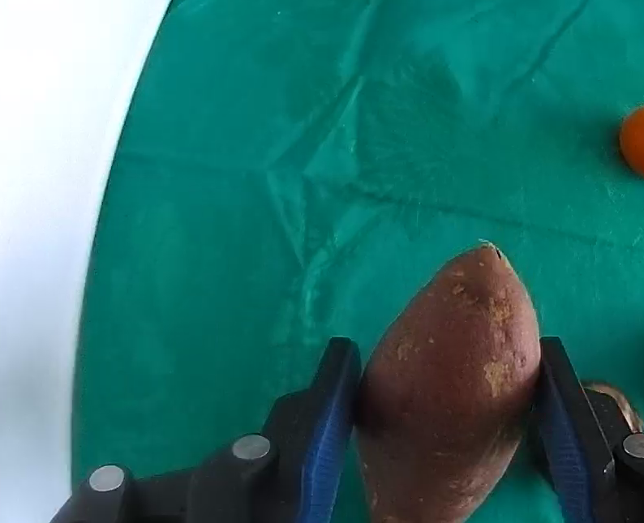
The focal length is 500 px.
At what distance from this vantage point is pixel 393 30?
0.654 ft

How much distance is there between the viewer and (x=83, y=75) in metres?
0.14

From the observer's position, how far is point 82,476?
0.14 meters

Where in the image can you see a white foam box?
(3,92)

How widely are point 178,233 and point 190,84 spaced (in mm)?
63

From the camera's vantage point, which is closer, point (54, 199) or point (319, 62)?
point (54, 199)

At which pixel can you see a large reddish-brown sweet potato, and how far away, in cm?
[441,465], 9.7 cm

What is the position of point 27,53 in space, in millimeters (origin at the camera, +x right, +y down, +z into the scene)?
(-80, -49, 106)

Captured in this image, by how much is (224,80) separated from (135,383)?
4.59 inches

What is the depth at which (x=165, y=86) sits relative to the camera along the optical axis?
0.613 ft

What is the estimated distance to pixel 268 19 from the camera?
0.653 feet

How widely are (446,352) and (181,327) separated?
9.2 centimetres

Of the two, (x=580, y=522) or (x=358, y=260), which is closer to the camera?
(x=580, y=522)

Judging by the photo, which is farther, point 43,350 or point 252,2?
point 252,2

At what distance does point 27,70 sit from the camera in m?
0.11

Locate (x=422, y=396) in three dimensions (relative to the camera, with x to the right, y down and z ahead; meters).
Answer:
(0.020, 0.028, 0.098)

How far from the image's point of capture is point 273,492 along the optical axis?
74 millimetres

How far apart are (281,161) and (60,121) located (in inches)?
3.13

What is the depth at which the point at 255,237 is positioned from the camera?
0.17 metres
